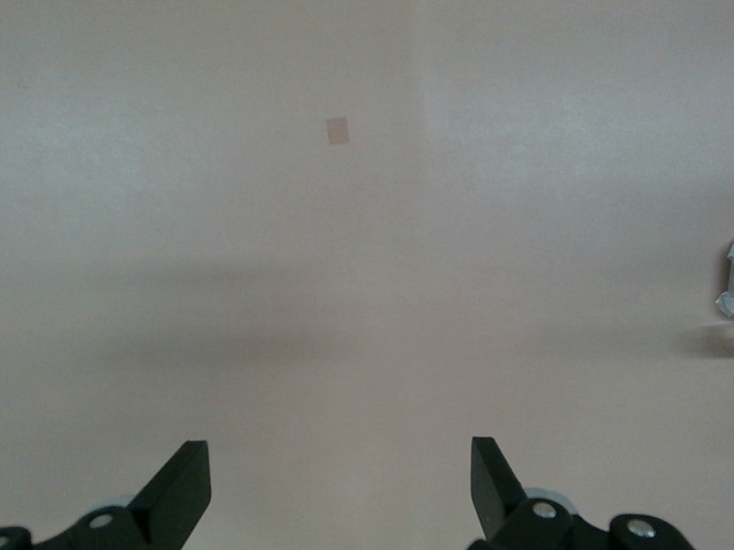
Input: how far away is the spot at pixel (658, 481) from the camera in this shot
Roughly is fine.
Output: ~60 centimetres
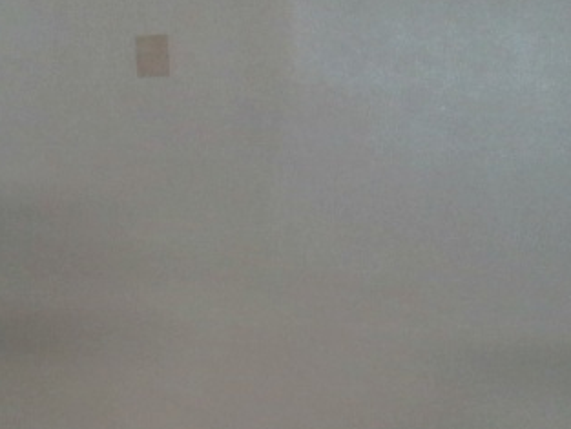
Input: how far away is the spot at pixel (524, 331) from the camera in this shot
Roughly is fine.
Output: ~58 centimetres
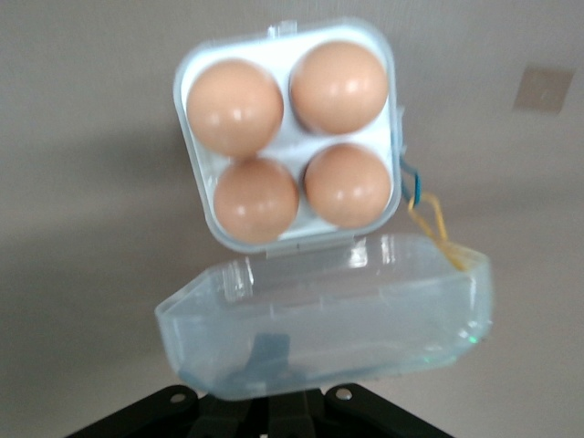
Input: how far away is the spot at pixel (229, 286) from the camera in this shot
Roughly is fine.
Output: ~23 centimetres
